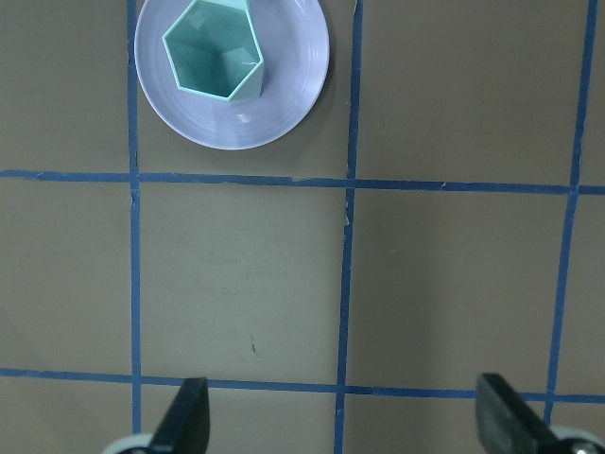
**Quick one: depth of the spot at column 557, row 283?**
~48.6 centimeters

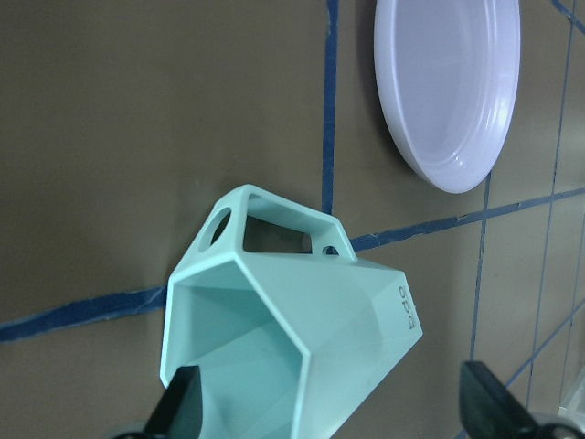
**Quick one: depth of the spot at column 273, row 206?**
~19.7 centimeters

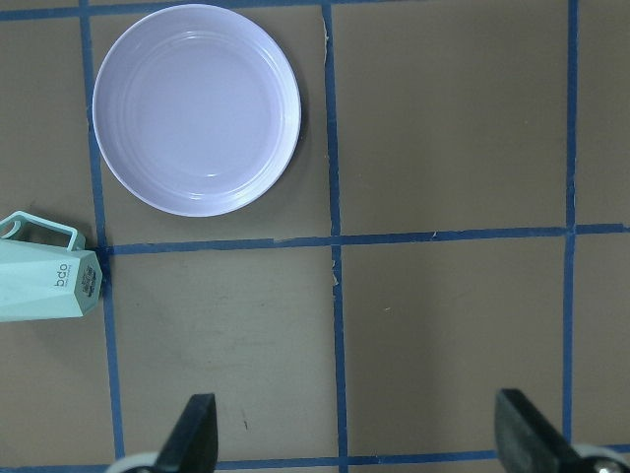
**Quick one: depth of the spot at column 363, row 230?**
~47.0 centimeters

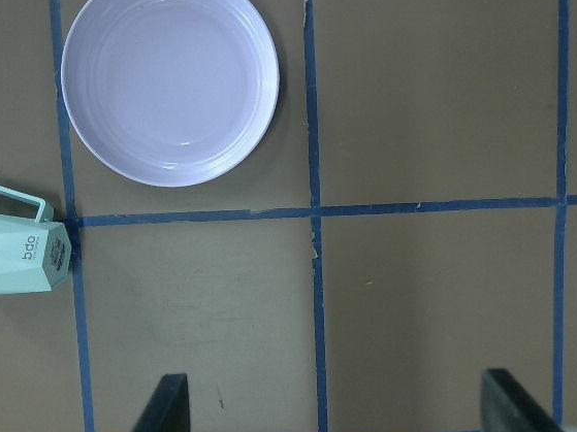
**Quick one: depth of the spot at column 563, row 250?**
~46.9 centimeters

